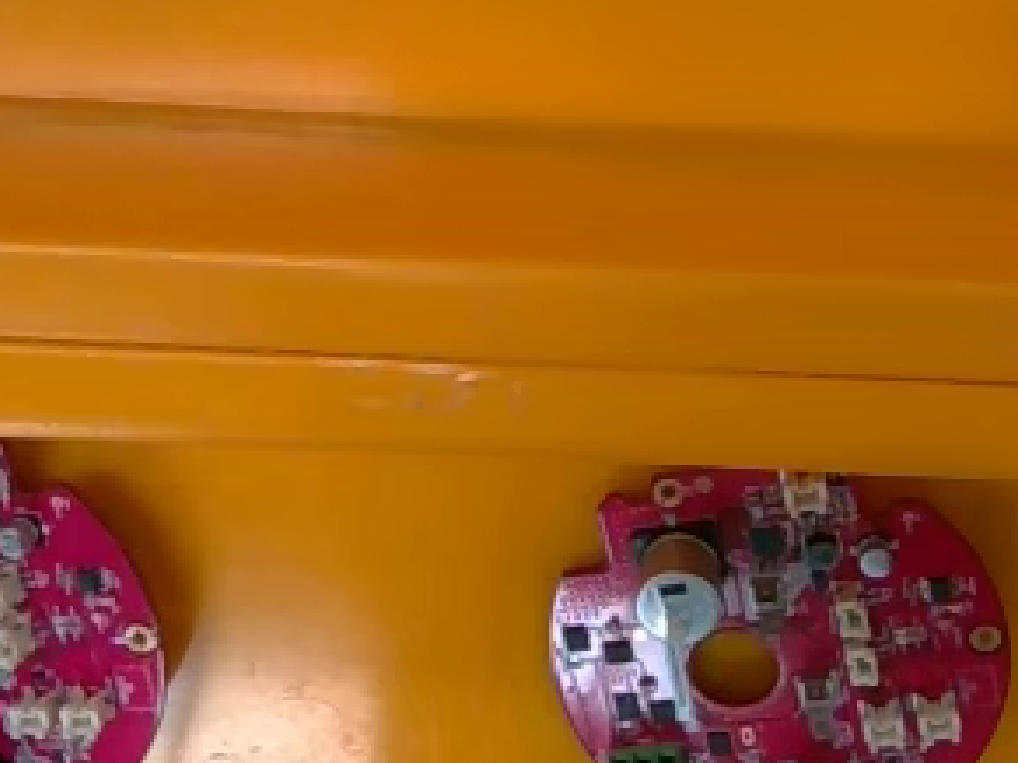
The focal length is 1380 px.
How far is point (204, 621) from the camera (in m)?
0.283
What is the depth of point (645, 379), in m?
0.198
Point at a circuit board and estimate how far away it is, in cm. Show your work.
Location: (704, 645)
Edge pixels: (554, 658), (1009, 658)
Size in the image = 1009 - 554 = 455 px
Real size ~ 9.1 cm
Distance from the camera = focal length * real size / size in the image = 1380 * 9.1 / 455 = 27.6 cm
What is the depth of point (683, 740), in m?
0.287
